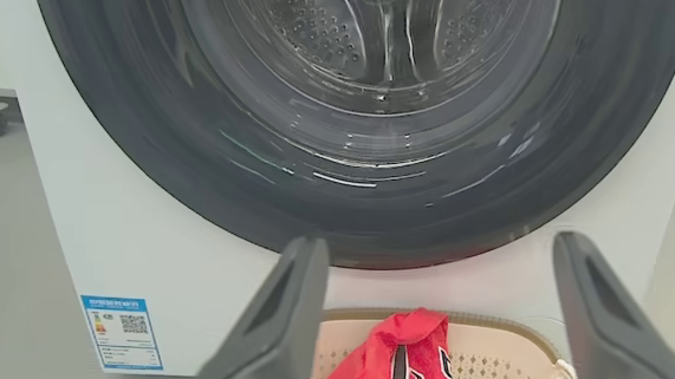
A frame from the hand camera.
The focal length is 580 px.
<question>Looking at this photo, is pixel [190, 246] or pixel [161, 60] farther from where the picture was taken?</question>
<answer>Pixel [190, 246] is more distant.</answer>
<question>How far off is pixel [315, 222] from whoever took this picture?</question>
<answer>Around 0.499 m.</answer>
<question>Is the gap between the camera and pixel [363, 190] smaller than 0.3 m? Write 1 for yes and 0 for no.</question>
<answer>0</answer>
